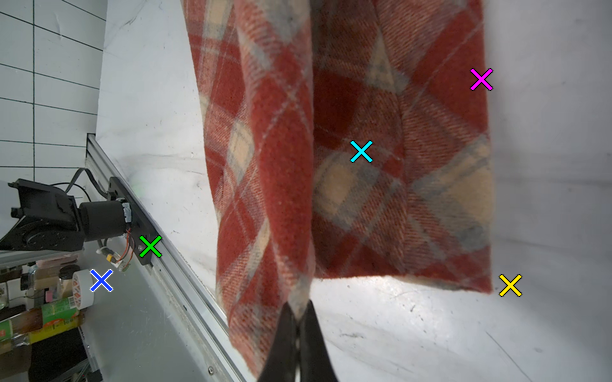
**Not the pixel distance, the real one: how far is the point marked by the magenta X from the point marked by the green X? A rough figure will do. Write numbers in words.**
Four hundred forty-nine millimetres.

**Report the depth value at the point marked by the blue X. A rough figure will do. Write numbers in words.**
Five hundred twenty-five millimetres.

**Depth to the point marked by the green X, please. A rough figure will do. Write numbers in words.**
Three hundred sixty millimetres.

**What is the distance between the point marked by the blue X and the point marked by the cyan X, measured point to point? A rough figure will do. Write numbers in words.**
Six hundred ninety-six millimetres.

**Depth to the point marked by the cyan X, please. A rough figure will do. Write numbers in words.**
One hundred twenty-four millimetres.

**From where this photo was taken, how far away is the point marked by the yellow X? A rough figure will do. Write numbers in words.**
One hundred seventeen millimetres.

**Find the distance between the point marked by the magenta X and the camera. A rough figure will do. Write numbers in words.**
One hundred thirteen millimetres.

